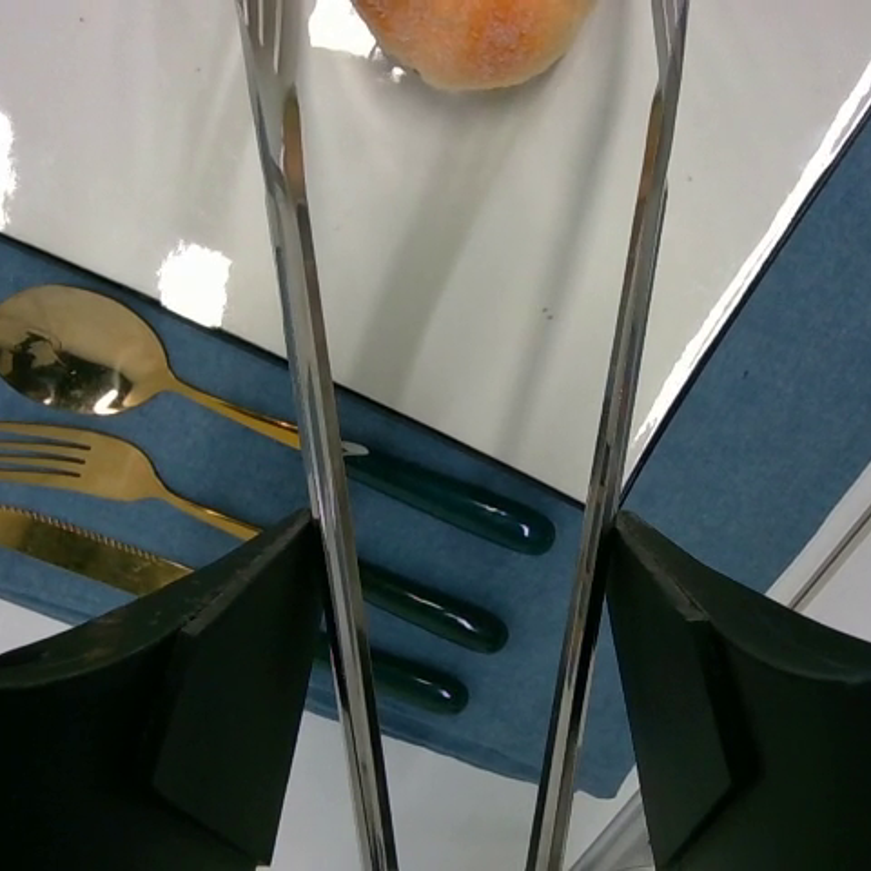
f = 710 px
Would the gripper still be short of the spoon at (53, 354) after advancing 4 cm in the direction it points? Yes
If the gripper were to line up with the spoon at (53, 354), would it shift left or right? Left
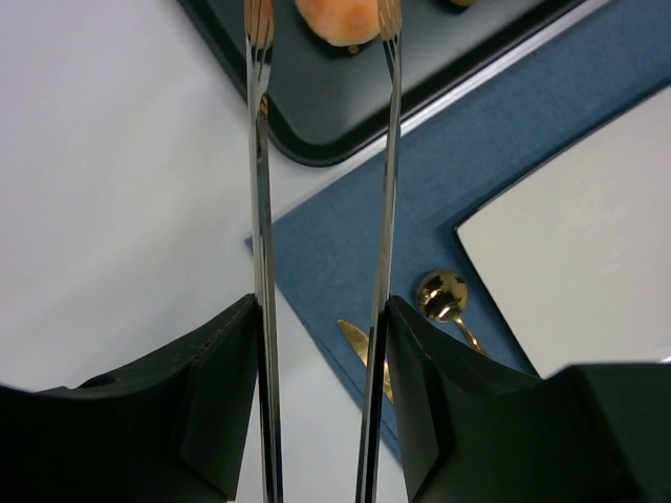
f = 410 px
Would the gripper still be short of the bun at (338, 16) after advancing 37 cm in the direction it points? No
